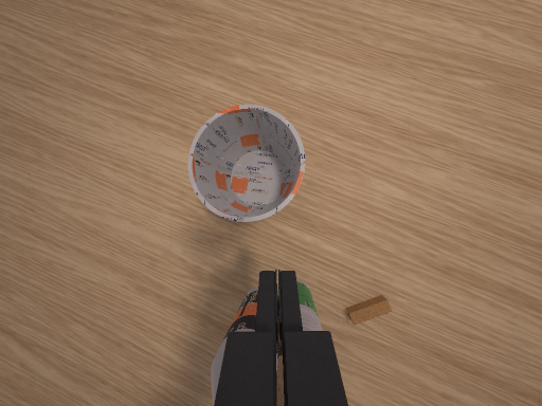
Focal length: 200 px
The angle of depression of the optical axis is 84°.
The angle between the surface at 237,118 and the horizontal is 88°.
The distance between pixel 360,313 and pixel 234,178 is 27 centimetres.
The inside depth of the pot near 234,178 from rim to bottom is 10 centimetres.
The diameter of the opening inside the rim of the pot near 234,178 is 12 centimetres.
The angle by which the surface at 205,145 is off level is 88°.
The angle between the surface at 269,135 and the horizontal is 80°.
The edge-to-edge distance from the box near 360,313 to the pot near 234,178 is 18 centimetres.
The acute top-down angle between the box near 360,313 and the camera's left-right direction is 22°.
